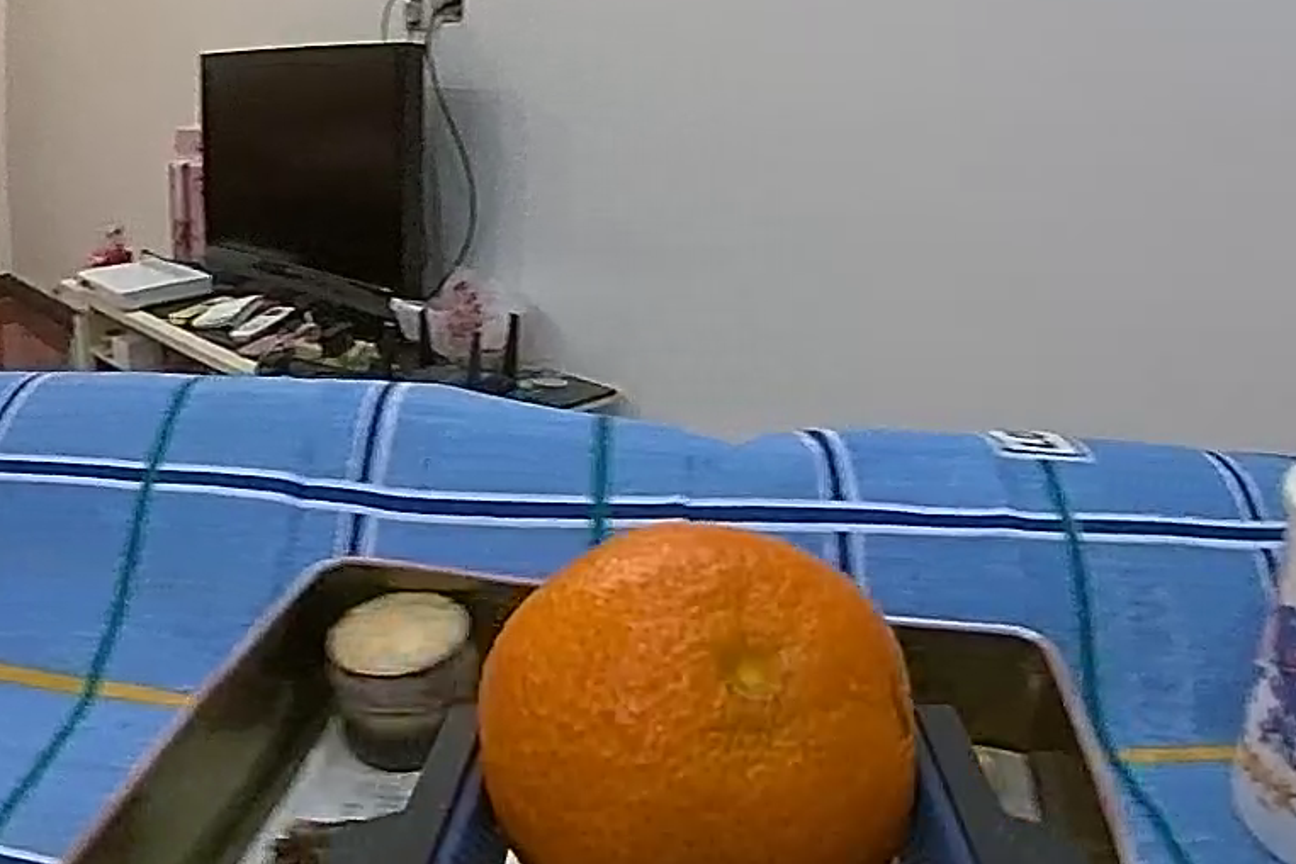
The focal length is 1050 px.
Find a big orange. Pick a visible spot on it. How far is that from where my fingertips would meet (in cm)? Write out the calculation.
Where the fingertips would meet: pixel (705, 752), depth ≈ 12.9 cm
Big orange: pixel (697, 708), depth ≈ 9.7 cm
Ahead = object depth - fingertip depth = 9.7 - 12.9 = -3.2 cm
Right of the fingertips ≈ -0.1 cm
Down from the fingertips ≈ -1.4 cm
Total distance = √(ahead² + right² + down²) = √((-3.2)² + (-0.1)² + (-1.4)²) = 3.5 cm
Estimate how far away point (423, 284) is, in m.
1.768
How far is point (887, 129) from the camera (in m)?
1.297
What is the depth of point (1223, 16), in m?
0.994
